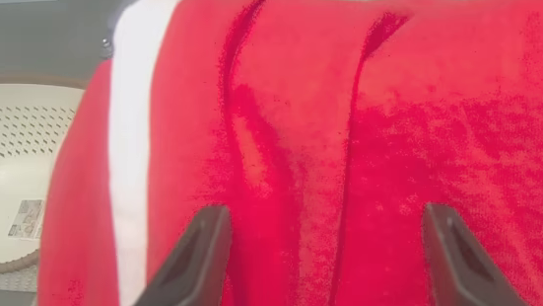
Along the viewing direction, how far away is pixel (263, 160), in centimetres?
Around 11.6cm
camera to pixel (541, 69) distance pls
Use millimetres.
Around 106mm
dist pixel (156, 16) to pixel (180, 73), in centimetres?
Around 2.1cm
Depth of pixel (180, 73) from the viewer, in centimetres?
Around 12.2cm
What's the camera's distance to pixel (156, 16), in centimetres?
Around 13.2cm
